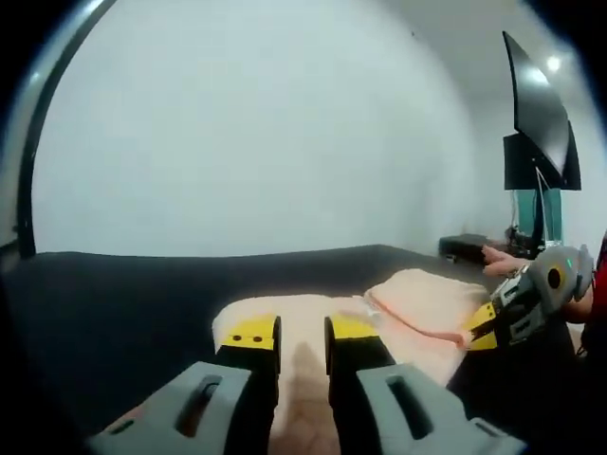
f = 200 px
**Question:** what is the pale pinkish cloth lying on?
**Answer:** the pale cloth is lying on a black surface.

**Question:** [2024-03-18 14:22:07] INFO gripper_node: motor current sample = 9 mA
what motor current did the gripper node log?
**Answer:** it logged a motor current of 9 mA.

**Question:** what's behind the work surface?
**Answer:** a plain, pale wall or panel

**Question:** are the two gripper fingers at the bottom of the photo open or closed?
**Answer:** open, with a gap between them

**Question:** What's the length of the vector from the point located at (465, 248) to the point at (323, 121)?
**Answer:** 1.014 m.

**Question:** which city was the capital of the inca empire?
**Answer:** cusco

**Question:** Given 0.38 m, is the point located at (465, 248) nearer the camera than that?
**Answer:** No.

